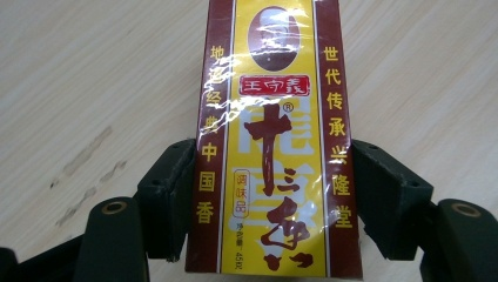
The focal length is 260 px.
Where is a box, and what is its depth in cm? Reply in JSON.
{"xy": [275, 220], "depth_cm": 7.7}
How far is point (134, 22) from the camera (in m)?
0.196
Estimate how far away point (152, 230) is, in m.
0.068
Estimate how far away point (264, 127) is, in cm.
8.5
